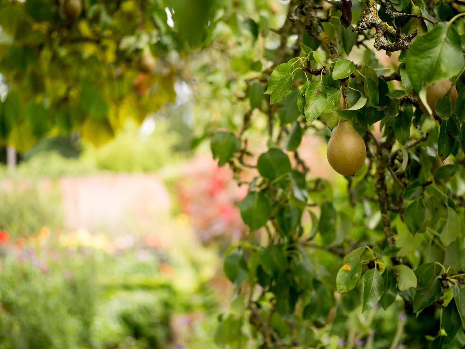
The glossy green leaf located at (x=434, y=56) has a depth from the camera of 52 cm.
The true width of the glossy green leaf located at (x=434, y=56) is 6 cm.
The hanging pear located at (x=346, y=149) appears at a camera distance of 68 cm.
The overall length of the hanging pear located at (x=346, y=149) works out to 8 cm.
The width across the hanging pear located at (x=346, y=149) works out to 6 cm.
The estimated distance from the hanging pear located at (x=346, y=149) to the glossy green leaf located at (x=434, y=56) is 20 cm.
